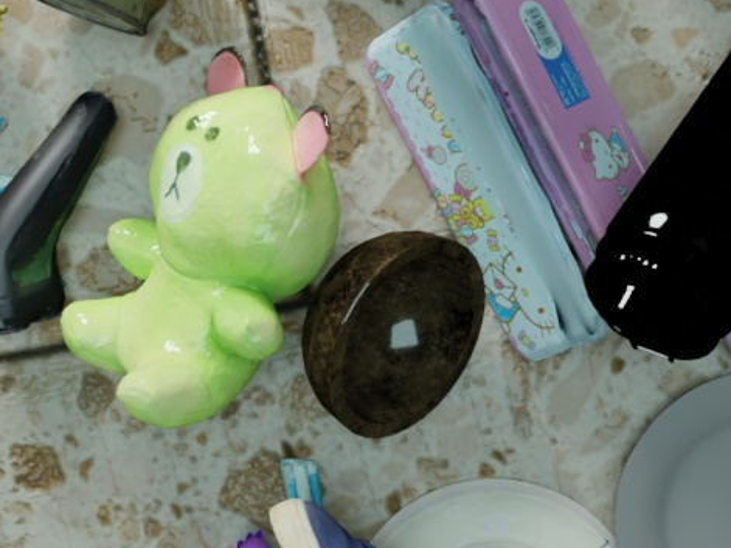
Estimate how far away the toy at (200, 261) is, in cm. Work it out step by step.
Edges: (311, 109), (137, 420)
True size ≈ 20.0 cm
Size in pixels = √((311 − 137)² + (420 − 109)²) = 356 px
Focal length ≈ 1420 px
Distance from the camera = focal length × true size / size in pixels = 1420 × 20.0 / 356 = 79.8 cm
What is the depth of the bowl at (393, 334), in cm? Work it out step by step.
Edges: (393, 232), (393, 434)
True size ≈ 11.5 cm
Size in pixels = 434 − 232 = 202 px
Distance from the camera = focal length × true size / size in pixels = 1420 × 11.5 / 202 = 80.8 cm
